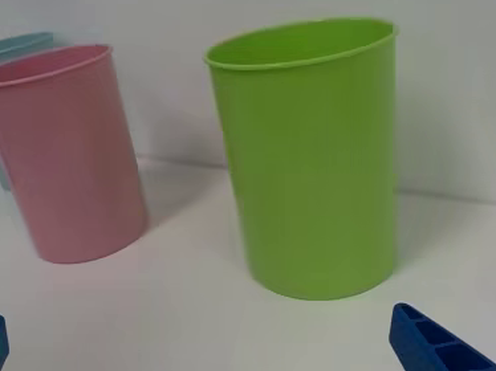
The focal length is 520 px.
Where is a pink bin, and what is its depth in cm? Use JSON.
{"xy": [66, 154], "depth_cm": 53.7}
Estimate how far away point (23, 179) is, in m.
0.553
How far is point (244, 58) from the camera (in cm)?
49.2
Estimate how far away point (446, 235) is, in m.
0.507
